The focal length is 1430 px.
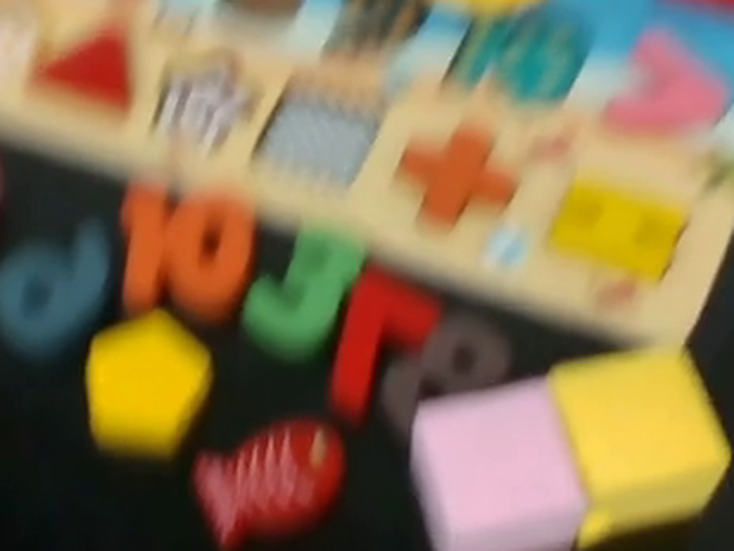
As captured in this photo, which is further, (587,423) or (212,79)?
(212,79)

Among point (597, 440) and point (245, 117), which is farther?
point (245, 117)

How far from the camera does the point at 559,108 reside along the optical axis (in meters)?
0.478

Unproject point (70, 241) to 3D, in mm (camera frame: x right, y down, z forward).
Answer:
(-92, -11, 441)

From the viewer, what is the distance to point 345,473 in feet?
1.334

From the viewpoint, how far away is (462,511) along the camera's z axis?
0.378 metres

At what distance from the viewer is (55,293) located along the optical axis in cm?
42.3

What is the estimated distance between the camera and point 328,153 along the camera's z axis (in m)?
0.466

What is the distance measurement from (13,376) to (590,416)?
16.4cm

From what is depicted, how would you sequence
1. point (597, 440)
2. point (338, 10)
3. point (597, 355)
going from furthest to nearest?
point (338, 10) → point (597, 355) → point (597, 440)

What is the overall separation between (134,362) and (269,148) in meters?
0.095

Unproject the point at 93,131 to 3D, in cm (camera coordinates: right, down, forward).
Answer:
(-8.9, -4.7, 46.3)

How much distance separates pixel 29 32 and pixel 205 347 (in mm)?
136

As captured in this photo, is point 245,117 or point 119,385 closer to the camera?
point 119,385

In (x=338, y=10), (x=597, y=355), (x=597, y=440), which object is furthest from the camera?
(x=338, y=10)

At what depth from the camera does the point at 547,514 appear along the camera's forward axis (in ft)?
1.250

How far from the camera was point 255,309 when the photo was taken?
1.410 ft

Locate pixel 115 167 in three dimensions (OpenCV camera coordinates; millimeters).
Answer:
(-80, -35, 456)

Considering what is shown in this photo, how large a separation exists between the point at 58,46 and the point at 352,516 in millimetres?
193

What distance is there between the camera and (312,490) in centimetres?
39.9

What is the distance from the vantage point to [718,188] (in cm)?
46.4

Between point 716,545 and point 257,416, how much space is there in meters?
0.132

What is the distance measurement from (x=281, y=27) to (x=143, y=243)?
0.329 ft
